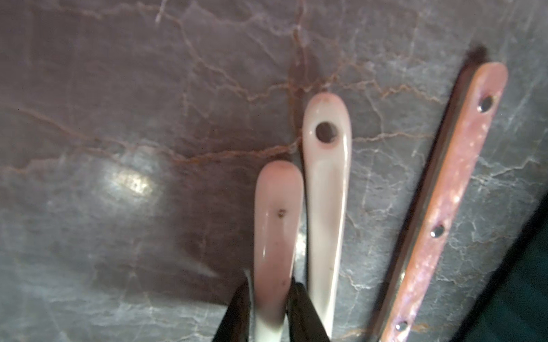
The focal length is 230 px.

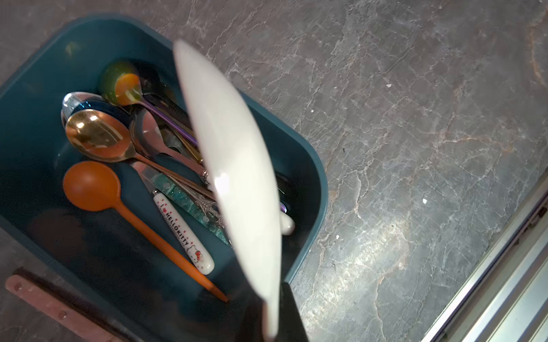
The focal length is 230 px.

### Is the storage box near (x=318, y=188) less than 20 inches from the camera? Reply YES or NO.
YES.

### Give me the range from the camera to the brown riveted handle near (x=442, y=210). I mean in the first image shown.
Somewhere near 3.5 inches.

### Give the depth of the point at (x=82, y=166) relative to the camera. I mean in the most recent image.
7.9 inches.

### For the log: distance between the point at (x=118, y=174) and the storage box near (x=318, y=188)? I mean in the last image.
7.4 inches or so.

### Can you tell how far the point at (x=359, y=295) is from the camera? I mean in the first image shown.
I'd estimate 4.4 inches.

